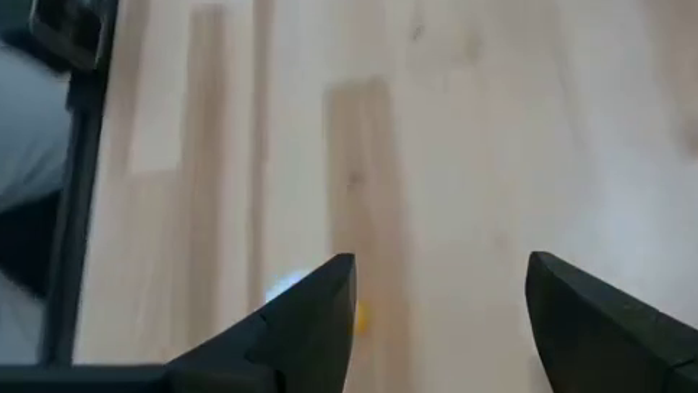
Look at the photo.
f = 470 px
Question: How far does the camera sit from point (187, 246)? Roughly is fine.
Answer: 264 millimeters

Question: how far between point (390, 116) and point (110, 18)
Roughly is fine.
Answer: 212 millimeters

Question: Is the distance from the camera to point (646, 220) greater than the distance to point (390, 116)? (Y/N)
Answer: N

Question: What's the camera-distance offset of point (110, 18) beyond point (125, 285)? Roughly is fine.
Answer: 62 millimeters

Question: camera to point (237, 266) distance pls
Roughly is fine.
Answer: 251 millimeters

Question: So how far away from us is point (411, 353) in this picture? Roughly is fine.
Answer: 212 millimeters

